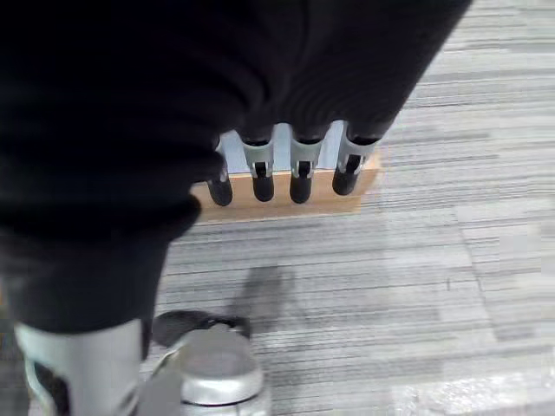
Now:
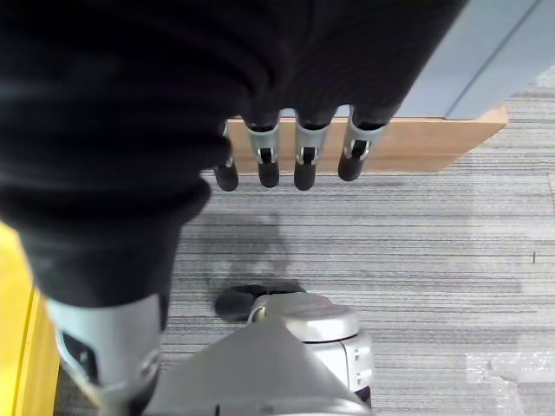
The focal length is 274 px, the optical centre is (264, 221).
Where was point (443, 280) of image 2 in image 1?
[364, 313]
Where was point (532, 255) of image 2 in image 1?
[446, 282]
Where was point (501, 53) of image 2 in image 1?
hidden
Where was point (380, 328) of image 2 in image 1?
[307, 367]
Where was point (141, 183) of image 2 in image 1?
on the gripper
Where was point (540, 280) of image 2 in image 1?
[457, 306]
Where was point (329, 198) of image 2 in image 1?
[256, 242]
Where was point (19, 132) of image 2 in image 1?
on the gripper
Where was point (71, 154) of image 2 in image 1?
on the gripper
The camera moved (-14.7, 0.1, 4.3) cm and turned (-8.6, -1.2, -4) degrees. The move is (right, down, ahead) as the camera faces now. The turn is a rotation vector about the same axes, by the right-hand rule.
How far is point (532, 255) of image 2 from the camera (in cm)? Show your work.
Match in image 1: (446, 282)
Lens distortion: small
With the camera's turn undone = (446, 282) rotated by (8.6, 1.2, 4) degrees = (446, 253)
Disparity in x = 446 − 532 = -86 px
Pixels from centre = 446 − 264 = 182 px
Depth = (focal length × move right − pixels from centre × move ahead) / disparity = (274 × (-14.7) − 182 × 4.3) / (-86) = (-4027.8 − 782.6) / (-86) = -4810.4 / (-86) = 55.9 cm
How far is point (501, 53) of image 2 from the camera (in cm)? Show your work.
Match in image 1: hidden, so can't triangulate
Depth ≈ 29.5 cm
